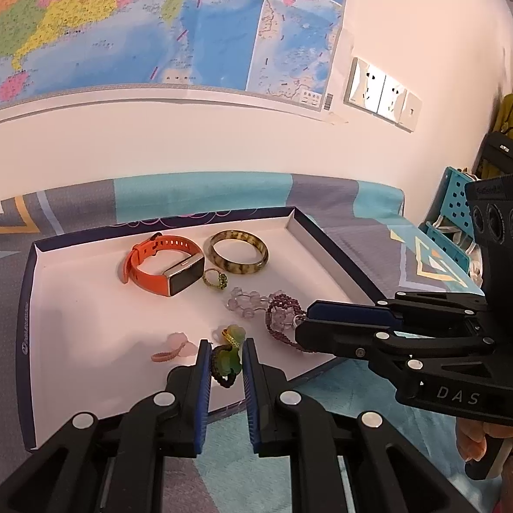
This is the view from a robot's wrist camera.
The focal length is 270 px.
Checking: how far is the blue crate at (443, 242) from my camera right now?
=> Around 66.3 centimetres
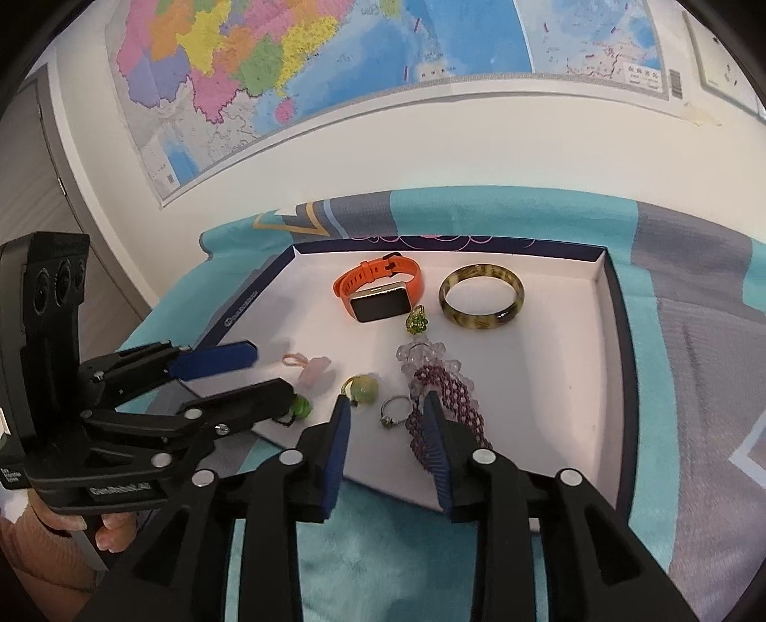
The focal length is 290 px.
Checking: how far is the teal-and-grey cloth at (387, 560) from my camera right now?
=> Around 10.5 centimetres
